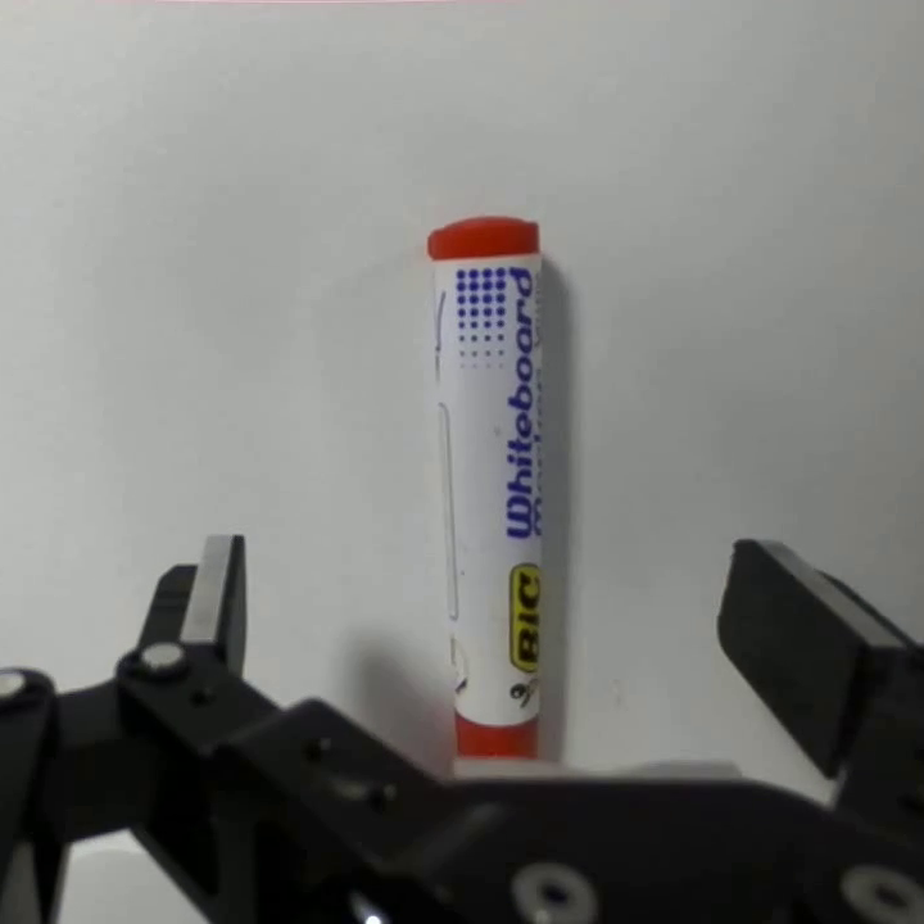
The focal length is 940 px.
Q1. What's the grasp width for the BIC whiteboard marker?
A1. 0.018 metres

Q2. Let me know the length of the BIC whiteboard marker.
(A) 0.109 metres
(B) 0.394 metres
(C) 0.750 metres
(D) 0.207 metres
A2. (A) 0.109 metres

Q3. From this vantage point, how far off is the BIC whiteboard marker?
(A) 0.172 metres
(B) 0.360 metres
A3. (A) 0.172 metres

